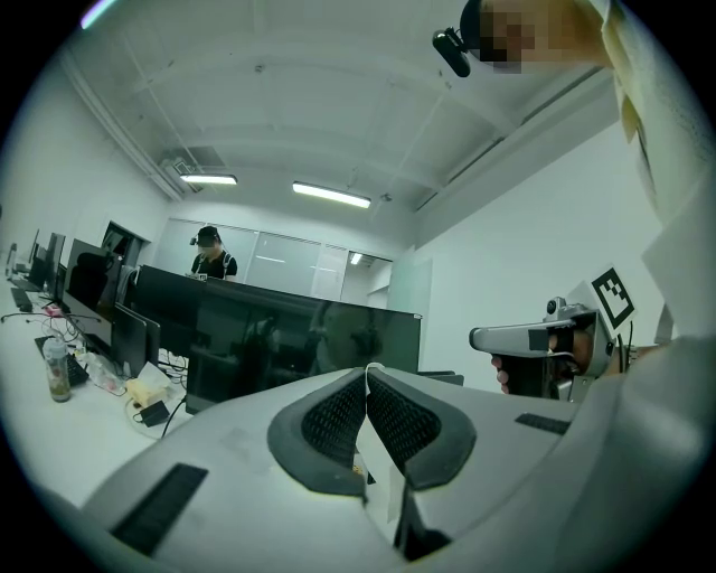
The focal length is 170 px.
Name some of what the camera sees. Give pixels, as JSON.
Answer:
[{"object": "tissue", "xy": [383, 476]}]

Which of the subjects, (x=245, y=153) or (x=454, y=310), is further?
(x=245, y=153)

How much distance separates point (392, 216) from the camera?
3257mm

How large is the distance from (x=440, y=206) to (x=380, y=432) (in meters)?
3.12

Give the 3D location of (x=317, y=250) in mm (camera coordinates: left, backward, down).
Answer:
(774, -2902, -631)

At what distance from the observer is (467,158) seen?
6.280 ft

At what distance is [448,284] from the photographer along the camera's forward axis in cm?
197.2

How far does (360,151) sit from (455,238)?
1927mm

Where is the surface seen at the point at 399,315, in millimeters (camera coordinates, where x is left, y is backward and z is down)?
(-112, -472, 85)

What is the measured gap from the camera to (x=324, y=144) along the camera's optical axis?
209.6cm

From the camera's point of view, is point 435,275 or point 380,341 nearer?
point 380,341

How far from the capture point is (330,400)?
0.07 meters

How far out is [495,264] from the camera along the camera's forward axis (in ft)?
4.43

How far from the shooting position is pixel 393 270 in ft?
10.05

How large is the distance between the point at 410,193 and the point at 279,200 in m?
2.50

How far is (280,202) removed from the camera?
2.80 m

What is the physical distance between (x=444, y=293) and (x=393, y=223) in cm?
189.2

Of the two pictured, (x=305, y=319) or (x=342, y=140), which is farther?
(x=342, y=140)
